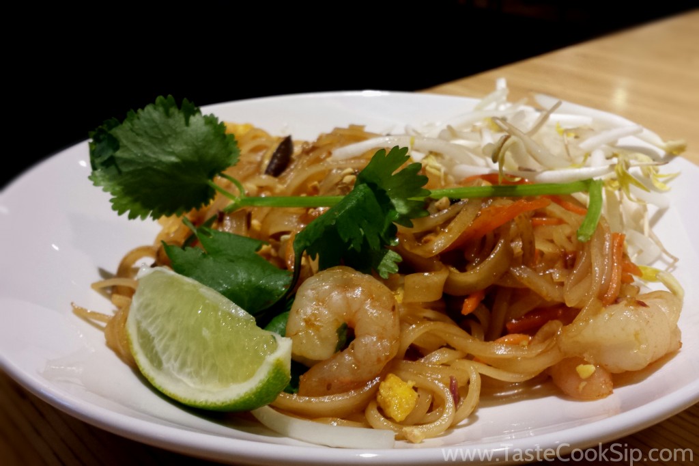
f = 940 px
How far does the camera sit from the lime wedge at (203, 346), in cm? Approx. 28.9 cm.
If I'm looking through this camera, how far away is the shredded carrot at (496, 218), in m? Approx. 0.322 m.
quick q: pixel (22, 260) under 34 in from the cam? Yes.
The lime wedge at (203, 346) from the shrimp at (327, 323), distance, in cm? Approx. 3.9 cm.
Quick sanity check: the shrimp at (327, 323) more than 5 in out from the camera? Yes.
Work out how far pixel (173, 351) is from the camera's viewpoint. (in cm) Approx. 29.6 cm.
